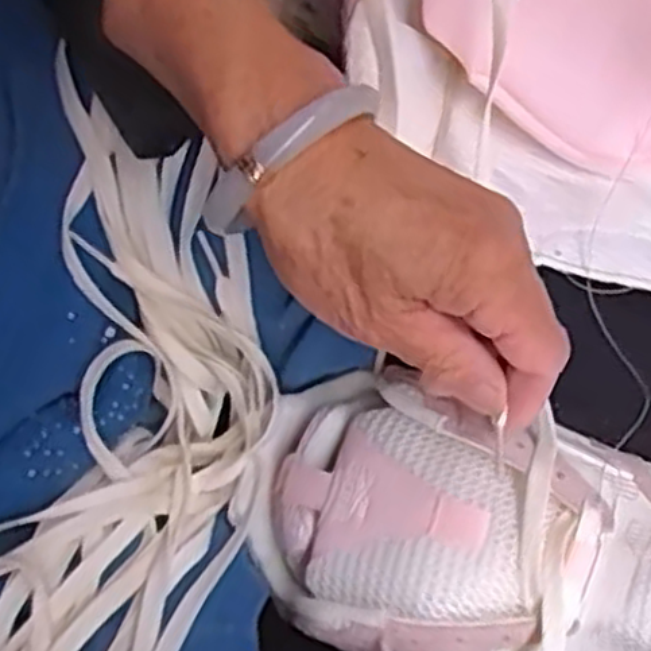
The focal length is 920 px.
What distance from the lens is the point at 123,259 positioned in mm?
380

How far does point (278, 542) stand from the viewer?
37.9 cm

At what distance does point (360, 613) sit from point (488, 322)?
0.121 meters

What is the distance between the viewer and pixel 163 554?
364 millimetres

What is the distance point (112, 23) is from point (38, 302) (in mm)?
119

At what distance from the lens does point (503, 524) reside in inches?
12.96

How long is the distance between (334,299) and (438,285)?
3.2 cm

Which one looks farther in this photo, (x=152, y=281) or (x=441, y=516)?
(x=152, y=281)

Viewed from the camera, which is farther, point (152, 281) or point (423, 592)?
point (152, 281)

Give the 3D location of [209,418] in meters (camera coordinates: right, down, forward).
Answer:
(-0.048, 0.040, 0.399)

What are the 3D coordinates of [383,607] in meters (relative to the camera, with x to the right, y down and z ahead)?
(0.021, 0.101, 0.328)

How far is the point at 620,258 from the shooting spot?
1.100 ft

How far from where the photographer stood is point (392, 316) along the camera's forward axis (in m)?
0.277

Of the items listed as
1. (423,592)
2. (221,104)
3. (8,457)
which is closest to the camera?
(221,104)

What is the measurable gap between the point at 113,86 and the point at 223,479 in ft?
0.533

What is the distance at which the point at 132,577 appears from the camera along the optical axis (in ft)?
1.185

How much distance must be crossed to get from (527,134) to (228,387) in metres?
0.165

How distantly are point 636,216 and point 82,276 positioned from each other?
218 millimetres

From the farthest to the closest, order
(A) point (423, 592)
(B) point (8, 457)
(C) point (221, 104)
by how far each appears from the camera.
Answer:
1. (B) point (8, 457)
2. (A) point (423, 592)
3. (C) point (221, 104)

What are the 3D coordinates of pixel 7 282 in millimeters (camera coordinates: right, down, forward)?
(-117, -16, 361)

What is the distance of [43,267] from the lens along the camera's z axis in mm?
369

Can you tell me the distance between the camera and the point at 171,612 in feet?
1.171

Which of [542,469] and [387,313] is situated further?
[542,469]
